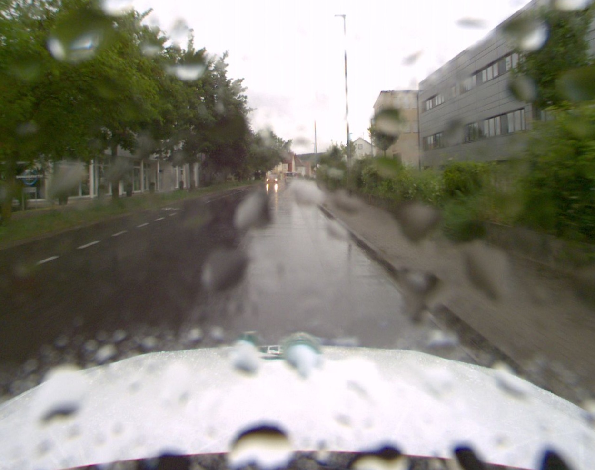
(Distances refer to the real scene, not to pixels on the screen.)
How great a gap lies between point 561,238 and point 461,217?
2731mm

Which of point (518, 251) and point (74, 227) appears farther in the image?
point (74, 227)

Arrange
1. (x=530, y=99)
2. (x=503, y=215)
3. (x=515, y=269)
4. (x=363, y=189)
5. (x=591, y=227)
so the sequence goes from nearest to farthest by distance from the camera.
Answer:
(x=591, y=227)
(x=515, y=269)
(x=503, y=215)
(x=530, y=99)
(x=363, y=189)

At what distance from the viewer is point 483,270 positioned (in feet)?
22.2

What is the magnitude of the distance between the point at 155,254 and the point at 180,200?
700 inches

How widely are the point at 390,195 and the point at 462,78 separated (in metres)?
29.1

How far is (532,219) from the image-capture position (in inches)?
284

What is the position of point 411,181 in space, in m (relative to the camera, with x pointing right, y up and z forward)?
(3.29, 1.59, 13.54)

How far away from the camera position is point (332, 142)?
6653 centimetres

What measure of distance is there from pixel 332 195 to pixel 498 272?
23228mm

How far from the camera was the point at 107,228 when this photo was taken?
13.1 metres

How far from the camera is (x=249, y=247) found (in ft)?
31.6

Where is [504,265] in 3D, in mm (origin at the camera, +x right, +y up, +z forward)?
(2976, -386, 6966)

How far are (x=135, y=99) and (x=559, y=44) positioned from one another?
37.9ft

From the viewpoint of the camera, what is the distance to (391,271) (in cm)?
738

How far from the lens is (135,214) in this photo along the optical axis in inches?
714

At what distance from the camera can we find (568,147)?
17.8 feet

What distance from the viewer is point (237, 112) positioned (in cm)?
3530

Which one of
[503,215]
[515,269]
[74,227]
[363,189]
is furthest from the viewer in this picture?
[363,189]

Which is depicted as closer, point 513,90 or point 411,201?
point 513,90

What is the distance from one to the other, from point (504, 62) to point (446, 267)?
7167 millimetres

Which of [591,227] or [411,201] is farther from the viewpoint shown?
[411,201]

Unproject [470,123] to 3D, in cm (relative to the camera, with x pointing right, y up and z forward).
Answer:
(1489, 963, 3984)
